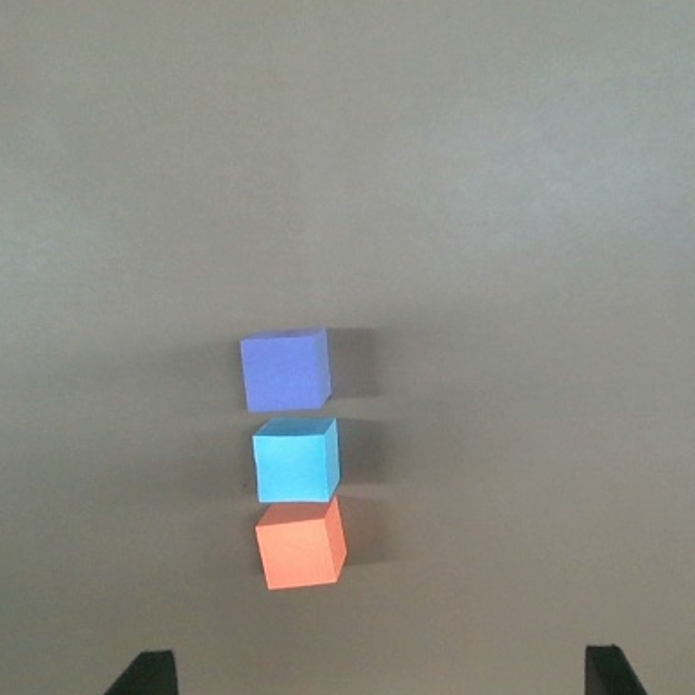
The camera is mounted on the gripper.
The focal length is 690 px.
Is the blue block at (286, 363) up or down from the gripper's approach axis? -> up
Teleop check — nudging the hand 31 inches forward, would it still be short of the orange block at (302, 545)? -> no
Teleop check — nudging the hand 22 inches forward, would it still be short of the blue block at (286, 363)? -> no
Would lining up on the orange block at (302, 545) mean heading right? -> no
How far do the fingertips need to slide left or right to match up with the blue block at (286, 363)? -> left by 0.098 metres
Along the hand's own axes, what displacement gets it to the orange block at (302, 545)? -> left by 0.093 metres; down by 0.110 metres; forward by 0.425 metres
